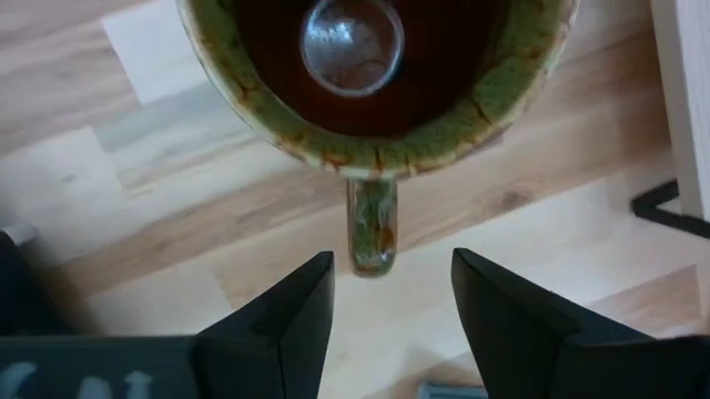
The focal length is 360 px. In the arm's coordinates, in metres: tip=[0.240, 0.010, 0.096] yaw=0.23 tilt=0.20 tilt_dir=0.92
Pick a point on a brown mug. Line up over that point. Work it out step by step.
Brown mug: pixel (373, 227)
Where the gripper would land: (382, 251)
Offset right in the image ~ -0.004 m
Offset up in the image ~ 0.008 m
Image right, in the arm's axes = (cos(yaw), sin(yaw)) = (cos(0.23), sin(0.23)) = (0.974, 0.228)
Image up, in the arm's axes = (-sin(yaw), cos(yaw)) = (-0.228, 0.974)
Move = offset right * image right + offset up * image up = -0.004 * (0.974, 0.228) + 0.008 * (-0.228, 0.974) = (-0.006, 0.007) m
New position = tip + move = (0.240, 0.010) + (-0.006, 0.007) = (0.234, 0.017) m
Distance to move = sqrt((-0.006)**2 + 0.007**2) = 0.009 m
Lined up before moving (within 0.02 m)? 0.009 < 0.02, so yes
